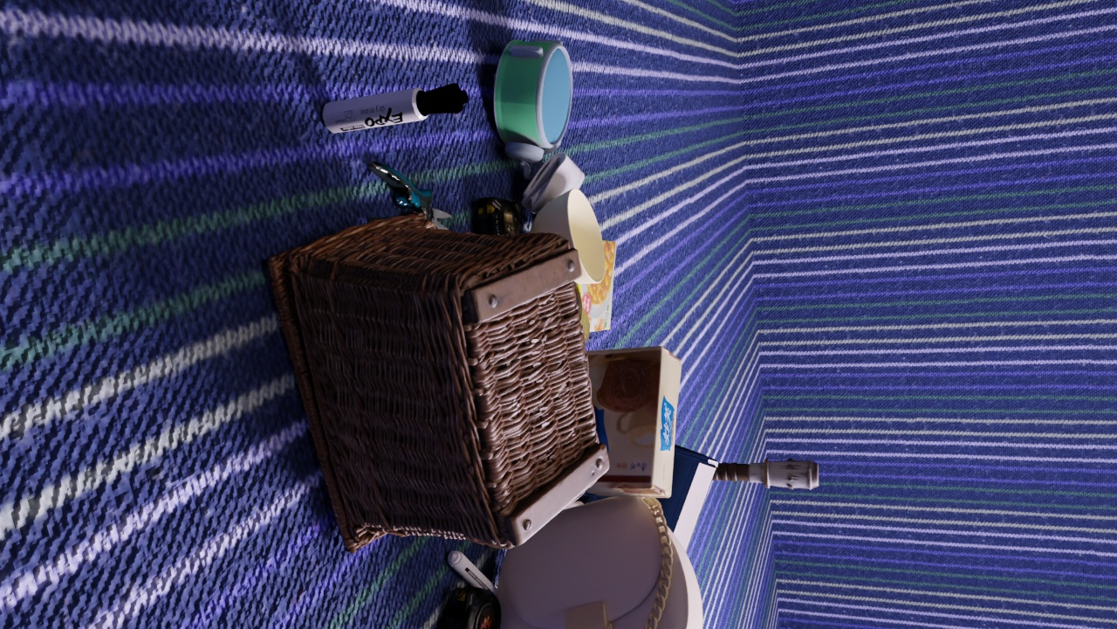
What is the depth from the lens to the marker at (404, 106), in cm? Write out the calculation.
Opposite edges: (321, 119), (468, 96)
Real size across the view ≈ 11.8 cm
Size in the image = √((468 - 321)² + (119 - 96)²) = 149 px
Focal length ≈ 800 px
Depth = focal length · real size / size in the image = 800 · 11.8 / 149 = 63.4 cm
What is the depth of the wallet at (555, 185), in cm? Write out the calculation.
Opposite edges: (525, 208), (575, 163)
Real size across the view ≈ 8.5 cm
Size in the image = √((575 - 525)² + (208 - 163)²) = 67 px
Depth = focal length · real size / size in the image = 800 · 8.5 / 67 = 101.5 cm
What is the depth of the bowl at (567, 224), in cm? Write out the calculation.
Opposite edges: (540, 208), (603, 279)
Real size across the view ≈ 11.6 cm
Size in the image = √((603 - 540)² + (279 - 208)²) = 95 px
Depth = focal length · real size / size in the image = 800 · 11.6 / 95 = 97.7 cm
